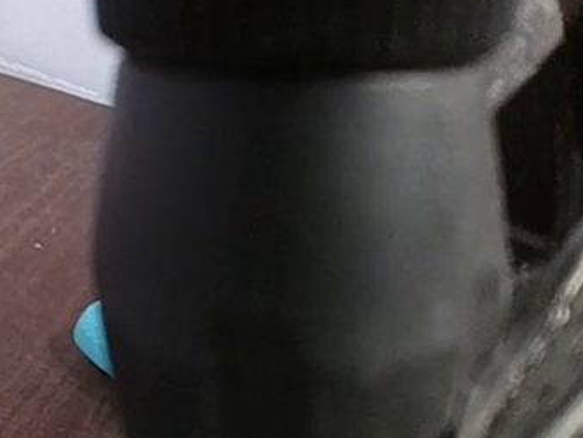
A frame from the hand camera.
Prompt: The surface at (305, 202) from the surface at (232, 320), distance in inches? Just the number.
Response: 0.4

Prompt: Depth ordering question: the surface at (49, 25) in front of the surface at (305, 202) relative to the camera?
Response: No.

Prompt: In terms of distance to the camera, which is greater: the surface at (521, 346) or the surface at (13, 28)?
Response: surface at (13, 28)

Prompt: How far is the surface at (232, 320) from where the picture was taken in inches? Just the number.
Response: 1.6

Prompt: depth from camera for the surface at (46, 181)
I need it in inches. Just the number.
Response: 20.4

Prompt: Q: distance between the surface at (521, 346) and the surface at (46, 181) in inches? Just the number.
Response: 21.2

Prompt: If I'm looking through this camera, how far away is the surface at (260, 98) in inches? Just the number.
Response: 1.5

